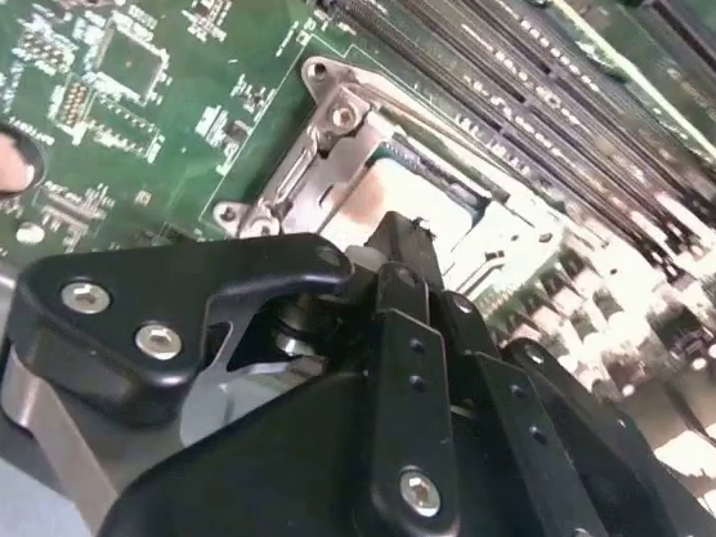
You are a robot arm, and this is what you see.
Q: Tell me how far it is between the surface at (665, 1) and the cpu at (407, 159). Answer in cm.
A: 7.9
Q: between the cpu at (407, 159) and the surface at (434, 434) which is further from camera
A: cpu at (407, 159)
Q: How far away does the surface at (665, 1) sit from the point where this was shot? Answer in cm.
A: 13.0
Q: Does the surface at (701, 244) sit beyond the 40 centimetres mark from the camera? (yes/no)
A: No.
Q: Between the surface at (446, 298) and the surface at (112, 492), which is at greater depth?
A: surface at (446, 298)
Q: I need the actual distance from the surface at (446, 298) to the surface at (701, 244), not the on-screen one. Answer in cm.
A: 9.9
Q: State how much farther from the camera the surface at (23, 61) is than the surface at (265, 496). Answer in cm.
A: 8.7
